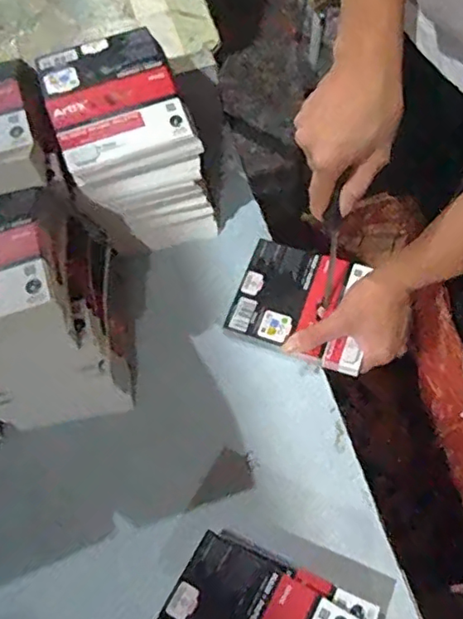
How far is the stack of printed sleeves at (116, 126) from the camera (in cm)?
52.3
